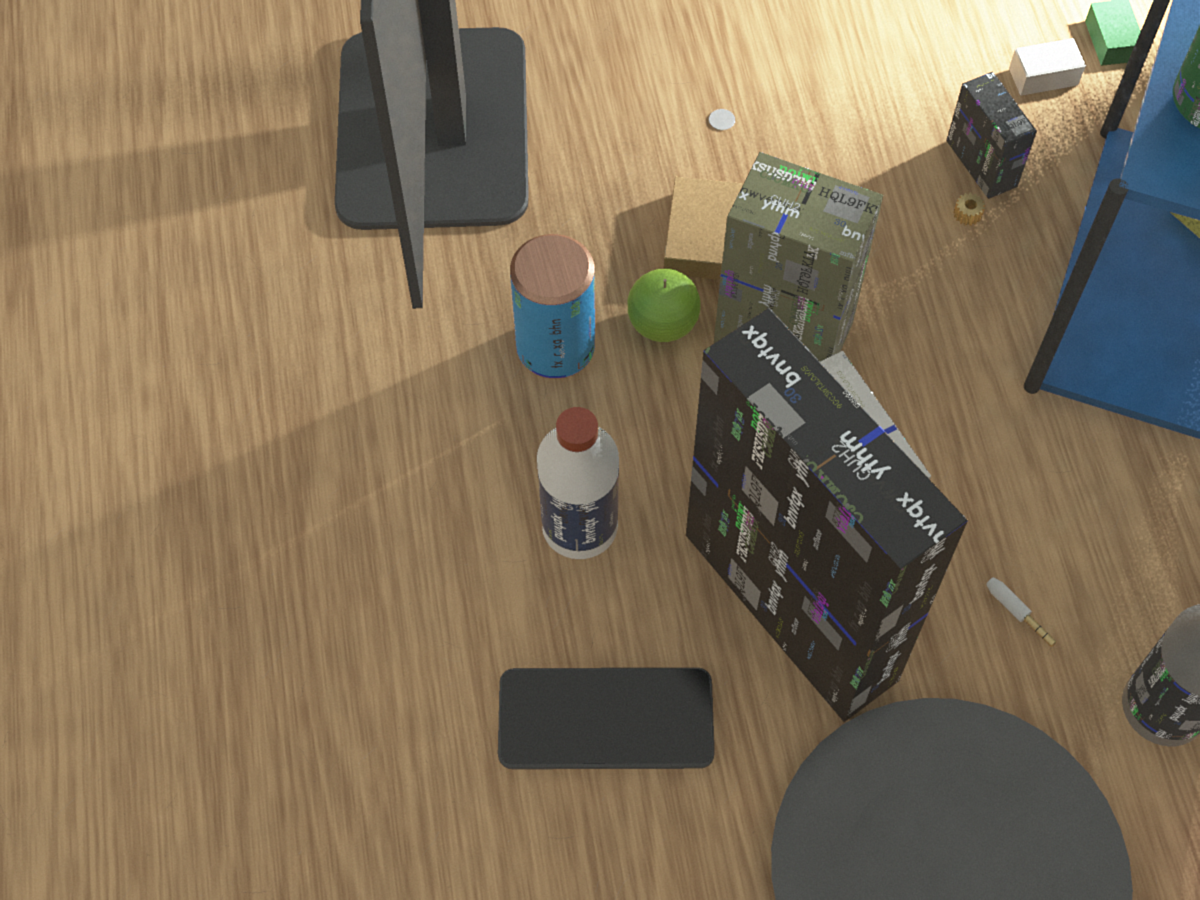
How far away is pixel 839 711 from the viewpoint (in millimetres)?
1295

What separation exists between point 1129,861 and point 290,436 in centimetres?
72.4

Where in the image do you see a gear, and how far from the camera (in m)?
[969, 209], 1.503 m

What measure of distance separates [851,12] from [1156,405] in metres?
0.483

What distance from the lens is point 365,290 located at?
1.483 metres

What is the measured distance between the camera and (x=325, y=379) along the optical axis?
4.731ft

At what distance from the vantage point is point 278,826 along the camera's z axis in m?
1.266

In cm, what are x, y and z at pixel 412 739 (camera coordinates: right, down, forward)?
(-14.0, 21.7, 129.6)

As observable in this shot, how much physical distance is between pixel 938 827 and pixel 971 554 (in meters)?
0.224

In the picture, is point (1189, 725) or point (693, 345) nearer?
point (1189, 725)

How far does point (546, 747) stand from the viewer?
4.214 ft

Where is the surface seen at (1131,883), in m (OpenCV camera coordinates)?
(0.378, 0.308, 1.230)

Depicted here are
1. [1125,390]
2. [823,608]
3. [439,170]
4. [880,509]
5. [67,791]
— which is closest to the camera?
[880,509]

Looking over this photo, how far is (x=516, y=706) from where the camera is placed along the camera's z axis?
130.0 centimetres

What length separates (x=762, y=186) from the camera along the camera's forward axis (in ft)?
4.288

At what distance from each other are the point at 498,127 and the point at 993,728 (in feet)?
2.235

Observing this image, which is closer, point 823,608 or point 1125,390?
point 823,608

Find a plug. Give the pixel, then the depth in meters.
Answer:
(1018, 608), 1.332 meters

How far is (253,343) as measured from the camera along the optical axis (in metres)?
1.459
